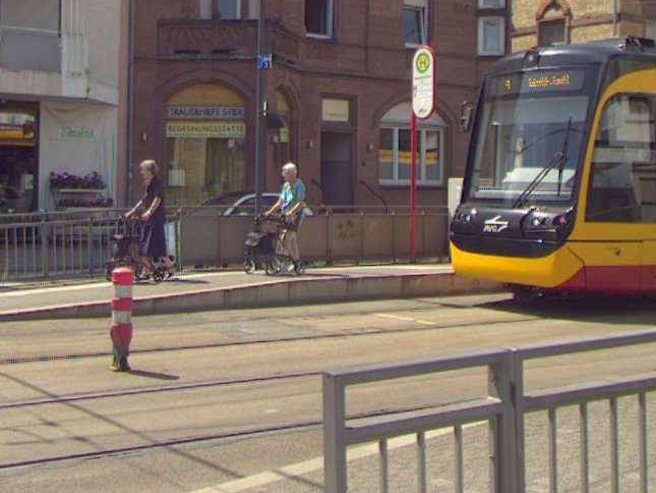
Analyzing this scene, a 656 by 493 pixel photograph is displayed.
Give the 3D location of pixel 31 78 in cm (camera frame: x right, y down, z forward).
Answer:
(-658, -353, 2137)

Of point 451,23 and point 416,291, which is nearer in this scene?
point 416,291

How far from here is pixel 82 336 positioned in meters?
9.71

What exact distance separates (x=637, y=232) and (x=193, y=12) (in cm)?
1494

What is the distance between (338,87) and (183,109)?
546 cm

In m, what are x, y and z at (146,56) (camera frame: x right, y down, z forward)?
(-4.66, -4.68, 25.18)

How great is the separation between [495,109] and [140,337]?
22.1 ft

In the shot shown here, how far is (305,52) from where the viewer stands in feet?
93.1

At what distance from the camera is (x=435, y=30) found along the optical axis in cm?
3148

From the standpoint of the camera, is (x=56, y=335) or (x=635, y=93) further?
(x=635, y=93)

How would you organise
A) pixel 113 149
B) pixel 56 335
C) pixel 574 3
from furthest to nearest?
pixel 574 3
pixel 113 149
pixel 56 335

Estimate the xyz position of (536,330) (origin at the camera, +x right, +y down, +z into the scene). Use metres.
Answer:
(2.15, 0.83, 11.05)

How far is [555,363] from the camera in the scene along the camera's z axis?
9.08 meters

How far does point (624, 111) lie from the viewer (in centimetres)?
1340

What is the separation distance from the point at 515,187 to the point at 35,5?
1440 centimetres

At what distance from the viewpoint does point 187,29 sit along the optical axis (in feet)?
83.0

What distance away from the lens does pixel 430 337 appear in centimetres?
1034

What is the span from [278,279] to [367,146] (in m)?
17.1

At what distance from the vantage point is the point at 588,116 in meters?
13.0

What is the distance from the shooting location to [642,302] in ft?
46.2

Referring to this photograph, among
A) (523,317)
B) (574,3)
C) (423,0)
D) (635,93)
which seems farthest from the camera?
(574,3)

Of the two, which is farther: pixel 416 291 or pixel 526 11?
pixel 526 11

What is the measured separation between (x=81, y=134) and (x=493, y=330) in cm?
1577
